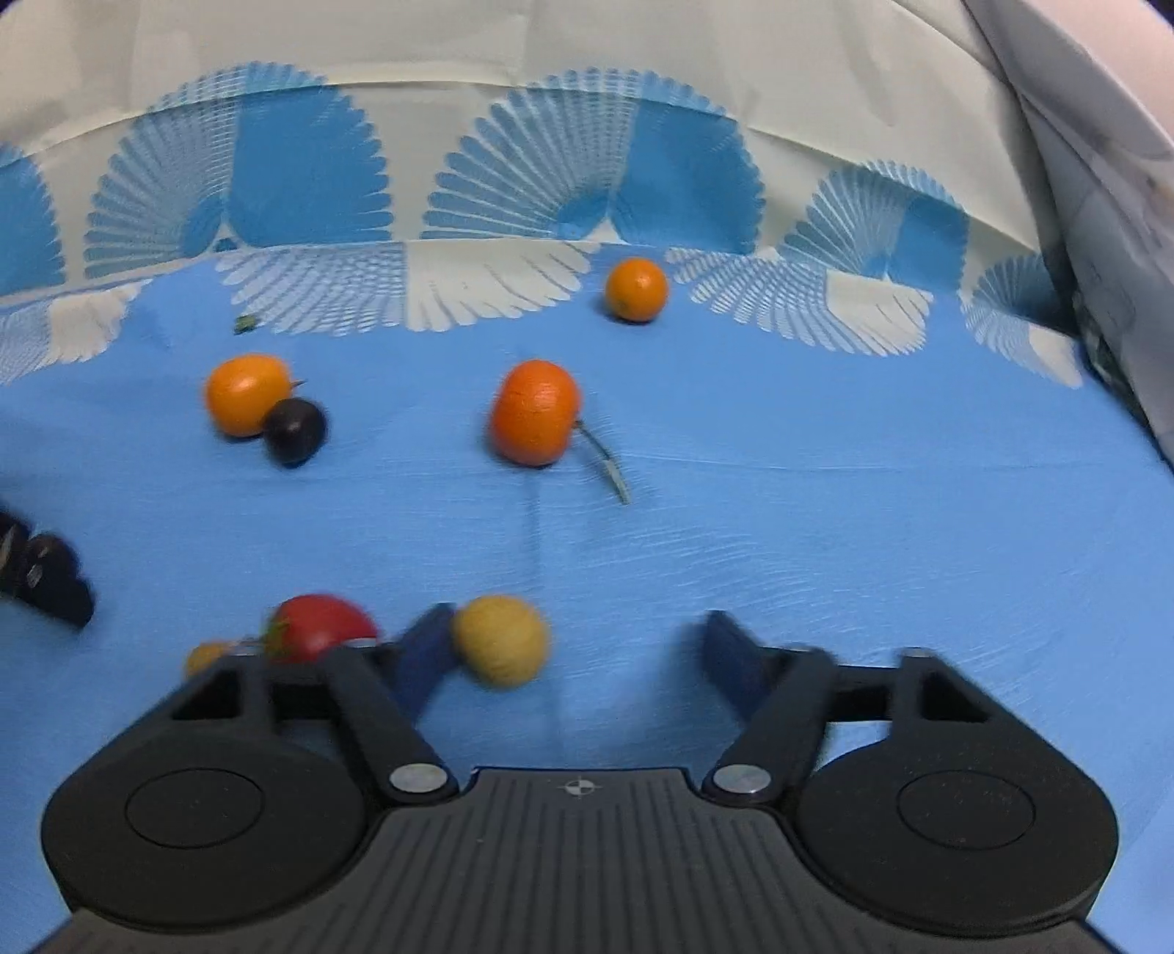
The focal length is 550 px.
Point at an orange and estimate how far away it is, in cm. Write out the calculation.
Position in the image: (536, 409)
Endpoints: (517, 463), (552, 363)
Span in pixels = √((552 − 517)² + (463 − 363)²) = 106 px
Real span ≈ 3.8 cm
Depth = focal length × real span / span in pixels = 550 × 3.8 / 106 = 19.7 cm
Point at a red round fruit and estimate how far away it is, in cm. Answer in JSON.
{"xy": [312, 624], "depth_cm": 12.5}
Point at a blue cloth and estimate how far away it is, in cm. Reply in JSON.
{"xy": [952, 501], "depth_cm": 22.1}
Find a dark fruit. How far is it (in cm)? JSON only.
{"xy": [295, 425], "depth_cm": 18.5}
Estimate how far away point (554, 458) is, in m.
0.20
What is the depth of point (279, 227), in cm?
32.4
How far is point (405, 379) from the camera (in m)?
0.24
